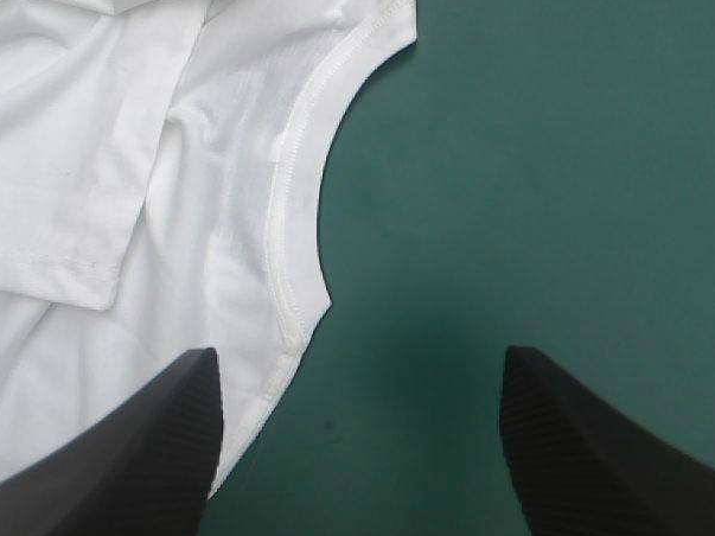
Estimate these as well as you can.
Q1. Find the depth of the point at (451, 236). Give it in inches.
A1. roughly 11 in

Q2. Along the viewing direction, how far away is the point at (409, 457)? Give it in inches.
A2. roughly 11 in

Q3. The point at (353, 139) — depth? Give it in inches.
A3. roughly 12 in

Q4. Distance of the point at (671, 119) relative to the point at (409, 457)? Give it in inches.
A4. roughly 8 in

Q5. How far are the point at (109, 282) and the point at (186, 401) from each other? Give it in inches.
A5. roughly 9 in

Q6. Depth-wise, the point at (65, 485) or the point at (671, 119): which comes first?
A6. the point at (65, 485)

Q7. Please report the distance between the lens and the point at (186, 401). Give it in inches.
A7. roughly 4 in

